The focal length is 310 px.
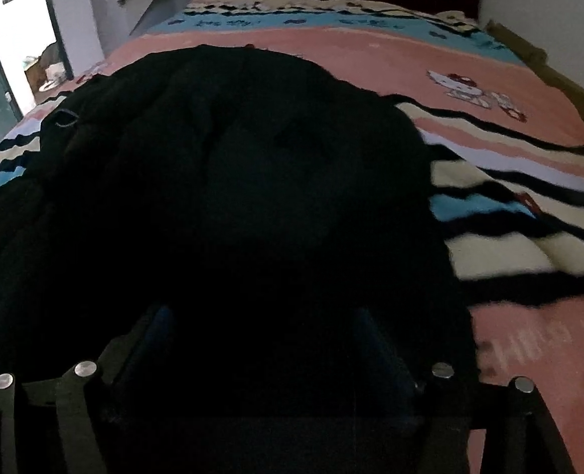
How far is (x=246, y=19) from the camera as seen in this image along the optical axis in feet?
3.106

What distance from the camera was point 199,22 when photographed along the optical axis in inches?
37.57

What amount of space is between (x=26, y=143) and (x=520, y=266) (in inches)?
30.36

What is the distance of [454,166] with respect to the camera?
1.208 ft

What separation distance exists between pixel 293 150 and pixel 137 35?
1563 mm

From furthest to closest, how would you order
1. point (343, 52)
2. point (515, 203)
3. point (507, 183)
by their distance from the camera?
point (343, 52)
point (507, 183)
point (515, 203)

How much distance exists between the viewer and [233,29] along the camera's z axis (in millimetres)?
855

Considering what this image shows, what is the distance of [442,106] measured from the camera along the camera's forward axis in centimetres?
51.6

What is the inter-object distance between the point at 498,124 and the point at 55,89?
2.979 m

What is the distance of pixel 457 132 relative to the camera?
1.457 ft

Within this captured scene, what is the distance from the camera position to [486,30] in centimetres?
104.1

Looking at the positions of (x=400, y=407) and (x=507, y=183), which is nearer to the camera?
(x=400, y=407)

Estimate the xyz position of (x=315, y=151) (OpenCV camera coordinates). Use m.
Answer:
(0.019, -0.066, 0.234)

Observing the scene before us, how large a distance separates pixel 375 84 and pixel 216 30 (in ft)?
2.105

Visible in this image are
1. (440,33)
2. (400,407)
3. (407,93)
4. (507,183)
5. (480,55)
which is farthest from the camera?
(440,33)

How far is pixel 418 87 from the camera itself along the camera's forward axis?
1.875 feet

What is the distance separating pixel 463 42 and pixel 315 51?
2.319 ft

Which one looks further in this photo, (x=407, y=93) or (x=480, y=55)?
(x=480, y=55)

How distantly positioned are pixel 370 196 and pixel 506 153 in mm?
366

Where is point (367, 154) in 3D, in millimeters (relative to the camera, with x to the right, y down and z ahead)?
(63, -67, 243)

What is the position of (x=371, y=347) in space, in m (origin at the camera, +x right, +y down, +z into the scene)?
(0.025, 0.035, 0.091)

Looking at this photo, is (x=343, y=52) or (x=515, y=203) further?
(x=343, y=52)

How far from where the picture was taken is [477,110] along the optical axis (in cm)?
51.9
